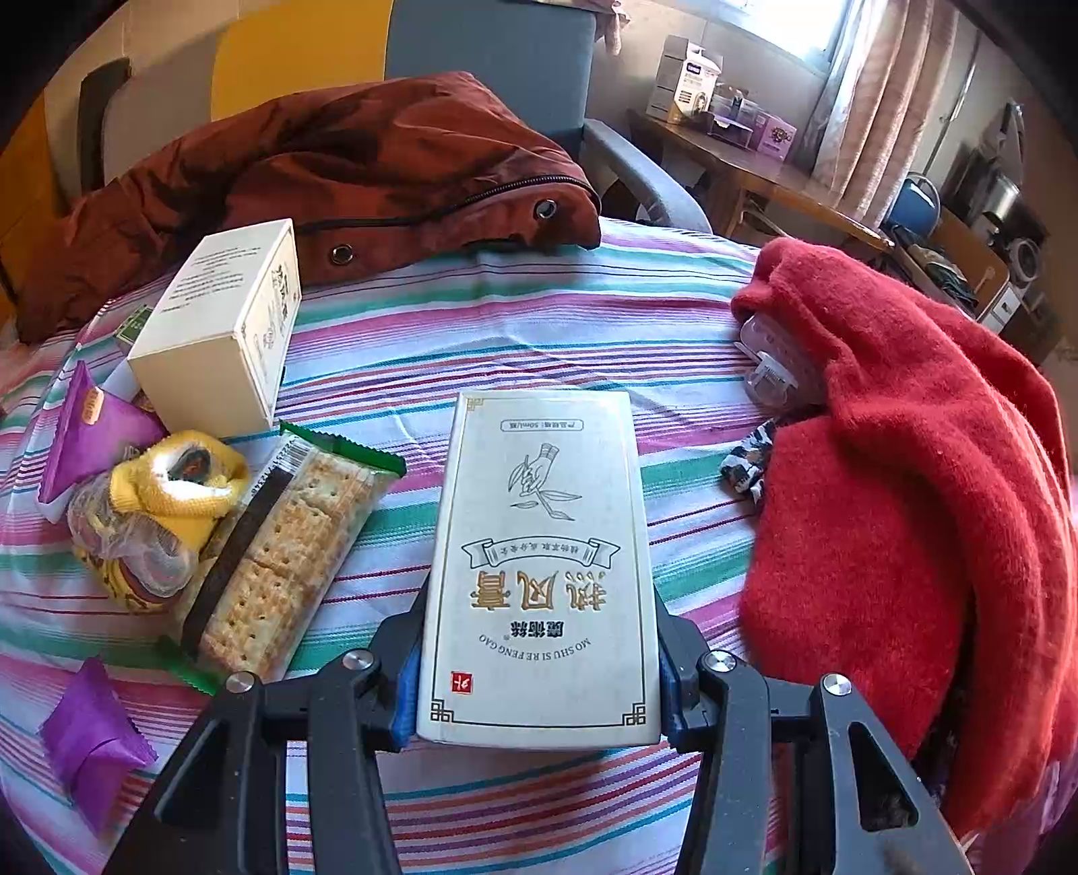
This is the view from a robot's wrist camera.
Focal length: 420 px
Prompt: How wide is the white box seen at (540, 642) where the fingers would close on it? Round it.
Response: My estimate is 5 cm.

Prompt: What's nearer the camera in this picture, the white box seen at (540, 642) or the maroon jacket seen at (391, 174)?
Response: That's the white box.

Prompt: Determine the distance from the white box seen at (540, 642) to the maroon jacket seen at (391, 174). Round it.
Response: I'd say 27 cm.

